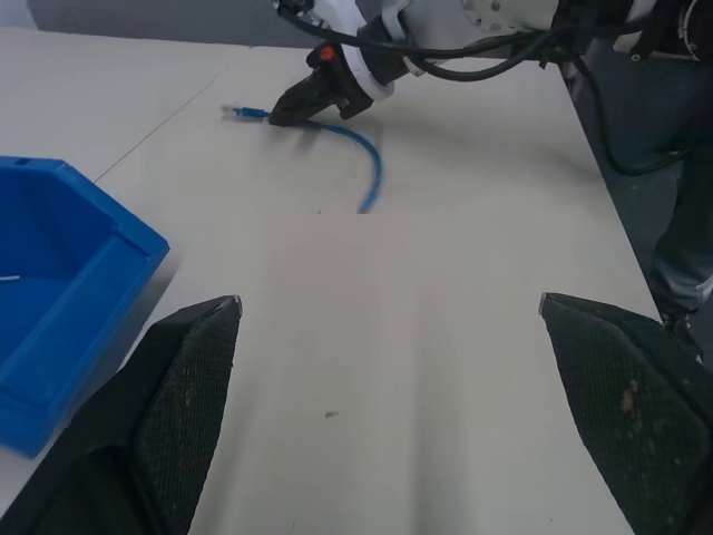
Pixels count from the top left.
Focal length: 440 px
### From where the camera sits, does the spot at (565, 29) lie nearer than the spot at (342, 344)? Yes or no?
no

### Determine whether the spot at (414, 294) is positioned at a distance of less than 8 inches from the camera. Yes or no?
no

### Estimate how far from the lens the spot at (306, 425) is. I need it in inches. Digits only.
7.5

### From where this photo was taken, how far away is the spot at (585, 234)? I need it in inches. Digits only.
11.4

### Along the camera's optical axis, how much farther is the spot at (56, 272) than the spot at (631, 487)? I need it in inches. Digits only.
6.8

